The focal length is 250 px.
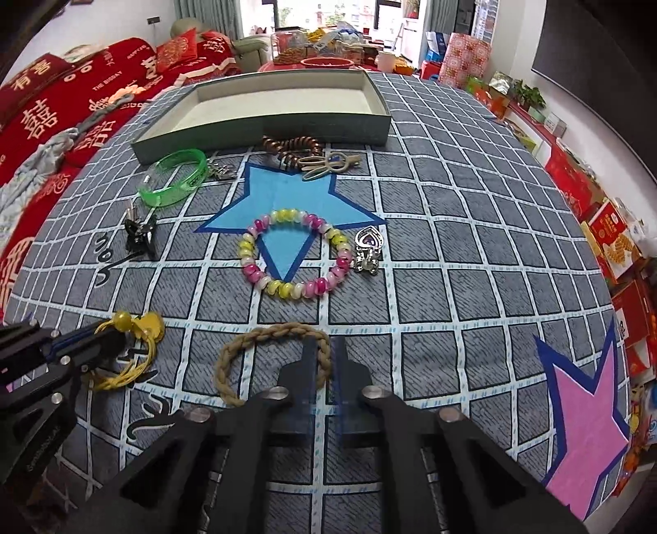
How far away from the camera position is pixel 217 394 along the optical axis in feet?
0.375

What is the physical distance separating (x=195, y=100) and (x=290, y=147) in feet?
0.912

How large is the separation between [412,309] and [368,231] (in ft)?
0.197

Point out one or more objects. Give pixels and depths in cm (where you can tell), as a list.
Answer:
- braided ring (262, 337)
- blue star (288, 197): 18.5 cm

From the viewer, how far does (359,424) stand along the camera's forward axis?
0.068 m

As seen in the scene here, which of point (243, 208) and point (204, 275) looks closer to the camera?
point (204, 275)

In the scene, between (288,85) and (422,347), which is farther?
(288,85)

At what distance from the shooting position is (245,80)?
0.999 ft

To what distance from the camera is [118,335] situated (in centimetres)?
12.0

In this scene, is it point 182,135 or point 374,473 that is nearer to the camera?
point 374,473

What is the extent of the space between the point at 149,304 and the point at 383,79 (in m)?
0.531

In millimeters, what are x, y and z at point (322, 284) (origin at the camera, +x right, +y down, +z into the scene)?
(1, 2, 140)

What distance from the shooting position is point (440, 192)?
193 millimetres

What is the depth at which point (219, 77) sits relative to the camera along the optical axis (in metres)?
1.419

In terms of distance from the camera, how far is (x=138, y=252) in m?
0.161

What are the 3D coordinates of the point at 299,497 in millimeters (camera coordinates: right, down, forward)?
(-11, 106, 89)

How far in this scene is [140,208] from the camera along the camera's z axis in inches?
7.43

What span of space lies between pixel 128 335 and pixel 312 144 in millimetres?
209
